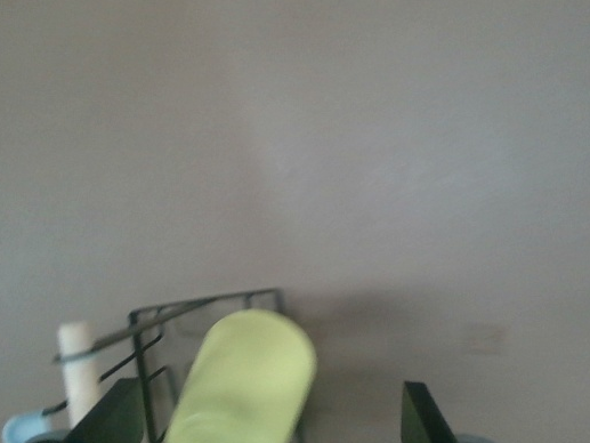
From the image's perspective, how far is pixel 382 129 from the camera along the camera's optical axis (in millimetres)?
356

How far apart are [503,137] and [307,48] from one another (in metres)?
0.174

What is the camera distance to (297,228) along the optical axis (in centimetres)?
36.5

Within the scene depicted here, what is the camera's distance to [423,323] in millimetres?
346

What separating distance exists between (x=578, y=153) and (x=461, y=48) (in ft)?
0.397

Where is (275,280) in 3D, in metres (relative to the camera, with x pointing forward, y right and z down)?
(0.366, -0.016, 0.049)

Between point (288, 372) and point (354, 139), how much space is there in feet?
0.676

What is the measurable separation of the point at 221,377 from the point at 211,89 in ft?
0.848

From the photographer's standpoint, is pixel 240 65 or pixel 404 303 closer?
pixel 404 303

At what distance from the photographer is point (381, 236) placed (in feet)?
1.160

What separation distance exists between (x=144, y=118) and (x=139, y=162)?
0.039 meters

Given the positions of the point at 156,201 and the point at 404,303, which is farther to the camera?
the point at 156,201

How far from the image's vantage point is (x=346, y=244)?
1.174 ft

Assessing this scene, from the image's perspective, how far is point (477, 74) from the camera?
1.133 ft

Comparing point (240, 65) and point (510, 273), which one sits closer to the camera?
point (510, 273)

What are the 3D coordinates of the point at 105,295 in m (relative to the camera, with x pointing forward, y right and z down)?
(0.391, -0.167, 0.065)

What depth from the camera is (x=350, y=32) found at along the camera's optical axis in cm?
36.3

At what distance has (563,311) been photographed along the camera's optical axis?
329 millimetres

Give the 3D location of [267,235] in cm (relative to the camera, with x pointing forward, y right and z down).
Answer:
(36.9, -2.3, 1.2)

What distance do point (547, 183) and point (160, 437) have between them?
381 mm

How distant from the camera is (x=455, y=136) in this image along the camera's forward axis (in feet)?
1.137
